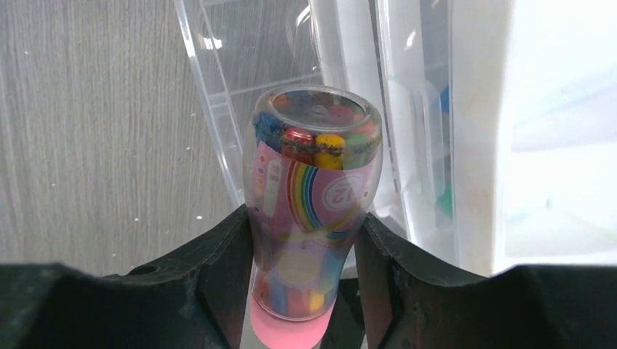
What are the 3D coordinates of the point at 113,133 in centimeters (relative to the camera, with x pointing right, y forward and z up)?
(-18.1, 28.8, 3.9)

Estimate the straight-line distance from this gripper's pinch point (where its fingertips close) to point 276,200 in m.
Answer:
0.04

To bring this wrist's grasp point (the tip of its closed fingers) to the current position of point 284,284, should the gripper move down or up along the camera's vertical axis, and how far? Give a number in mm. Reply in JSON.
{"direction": "down", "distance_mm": 29}

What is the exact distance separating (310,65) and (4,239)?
33.9 centimetres

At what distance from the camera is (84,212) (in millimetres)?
309

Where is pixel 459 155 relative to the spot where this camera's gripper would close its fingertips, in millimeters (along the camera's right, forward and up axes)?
(78, 7, 27)

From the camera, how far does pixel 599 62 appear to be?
15.6cm

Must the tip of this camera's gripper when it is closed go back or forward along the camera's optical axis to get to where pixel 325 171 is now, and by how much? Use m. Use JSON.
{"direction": "back", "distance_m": 0.044}

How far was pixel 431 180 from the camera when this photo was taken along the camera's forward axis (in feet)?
0.69

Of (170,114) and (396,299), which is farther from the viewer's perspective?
(170,114)

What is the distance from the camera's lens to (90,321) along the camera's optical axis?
40 millimetres

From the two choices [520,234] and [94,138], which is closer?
[520,234]

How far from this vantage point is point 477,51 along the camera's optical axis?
0.13 metres

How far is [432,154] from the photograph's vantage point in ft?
0.67

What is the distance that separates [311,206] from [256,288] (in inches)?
2.36

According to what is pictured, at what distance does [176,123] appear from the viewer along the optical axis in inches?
11.86

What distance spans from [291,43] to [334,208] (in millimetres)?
238

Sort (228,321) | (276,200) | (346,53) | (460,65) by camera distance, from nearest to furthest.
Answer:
(228,321) < (276,200) < (460,65) < (346,53)

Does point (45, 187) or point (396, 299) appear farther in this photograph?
point (45, 187)

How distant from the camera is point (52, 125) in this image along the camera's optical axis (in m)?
0.27

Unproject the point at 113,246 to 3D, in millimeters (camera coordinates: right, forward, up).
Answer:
(-209, 331, -75)

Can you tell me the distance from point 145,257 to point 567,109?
387mm

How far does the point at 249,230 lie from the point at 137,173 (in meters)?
0.24

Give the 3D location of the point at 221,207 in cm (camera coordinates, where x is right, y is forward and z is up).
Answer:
(-9.9, 35.1, -3.6)

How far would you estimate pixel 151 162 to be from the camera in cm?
30.9

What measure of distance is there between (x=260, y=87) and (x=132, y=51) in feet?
0.37

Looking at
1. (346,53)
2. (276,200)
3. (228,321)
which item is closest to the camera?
(228,321)
